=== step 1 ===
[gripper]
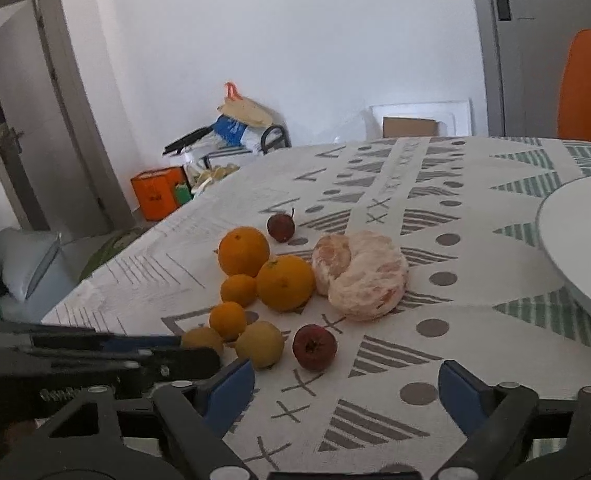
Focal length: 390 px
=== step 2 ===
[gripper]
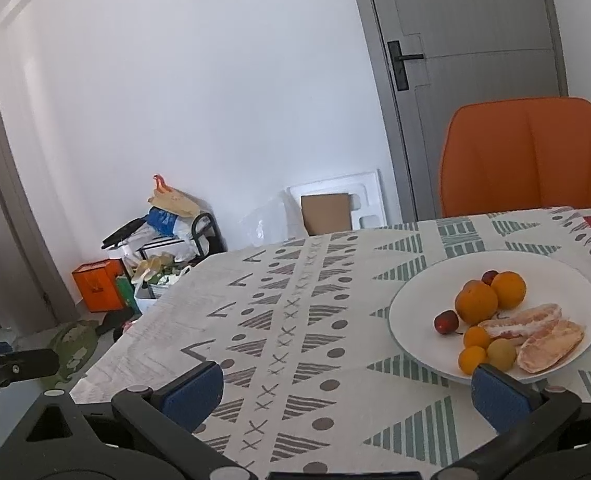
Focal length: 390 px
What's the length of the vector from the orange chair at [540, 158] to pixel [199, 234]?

167.7 centimeters

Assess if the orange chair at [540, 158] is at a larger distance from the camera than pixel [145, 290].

no

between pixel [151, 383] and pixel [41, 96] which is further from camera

pixel [41, 96]

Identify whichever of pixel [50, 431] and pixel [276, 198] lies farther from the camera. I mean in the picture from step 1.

pixel [276, 198]

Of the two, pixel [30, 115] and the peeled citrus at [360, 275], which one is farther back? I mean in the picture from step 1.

pixel [30, 115]

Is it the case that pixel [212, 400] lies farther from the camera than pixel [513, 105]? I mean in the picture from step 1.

no

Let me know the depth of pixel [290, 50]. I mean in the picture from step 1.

175.1 centimeters

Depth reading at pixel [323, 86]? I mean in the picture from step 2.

172.0 centimeters

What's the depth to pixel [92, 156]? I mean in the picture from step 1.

252.0 centimeters

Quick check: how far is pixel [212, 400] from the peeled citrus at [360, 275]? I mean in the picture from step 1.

15.9 centimeters

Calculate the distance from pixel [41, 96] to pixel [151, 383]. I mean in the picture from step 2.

263.6 centimeters

